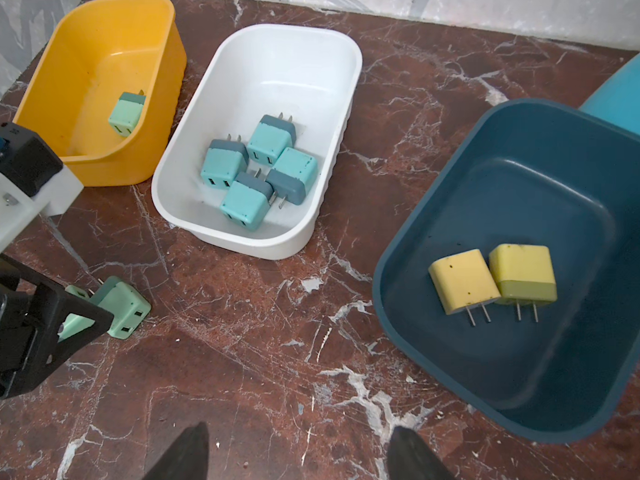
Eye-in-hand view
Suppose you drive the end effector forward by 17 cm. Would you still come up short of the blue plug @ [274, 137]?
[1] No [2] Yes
[2]
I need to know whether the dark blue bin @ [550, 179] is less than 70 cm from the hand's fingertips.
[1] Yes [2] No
[1]
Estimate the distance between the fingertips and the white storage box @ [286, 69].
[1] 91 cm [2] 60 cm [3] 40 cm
[3]
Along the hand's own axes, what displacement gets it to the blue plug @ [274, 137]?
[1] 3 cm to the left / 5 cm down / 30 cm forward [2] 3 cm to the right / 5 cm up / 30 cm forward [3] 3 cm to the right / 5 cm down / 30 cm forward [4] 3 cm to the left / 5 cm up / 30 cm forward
[4]
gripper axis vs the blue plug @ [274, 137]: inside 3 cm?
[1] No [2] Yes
[1]
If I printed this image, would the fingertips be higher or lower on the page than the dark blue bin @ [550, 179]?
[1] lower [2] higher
[1]
